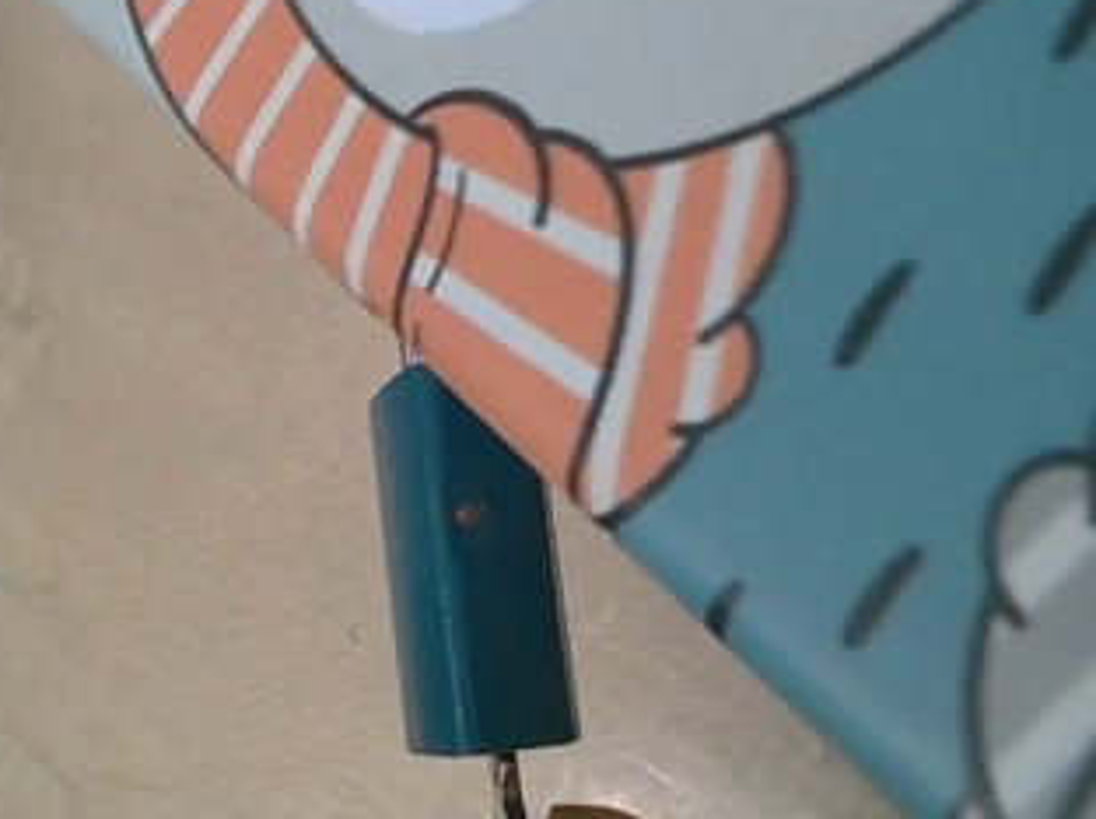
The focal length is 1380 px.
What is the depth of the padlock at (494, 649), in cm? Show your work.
Actual size ~ 1.1 cm
Endpoints: (395, 662), (566, 640)
Apparent size = sqrt((566 - 395)**2 + (662 - 640)**2) = 172 px
Depth = focal length * actual size / apparent size = 1380 * 1.1 / 172 = 8.8 cm
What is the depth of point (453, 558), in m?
0.084
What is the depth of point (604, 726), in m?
0.133
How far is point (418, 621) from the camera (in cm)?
8.5
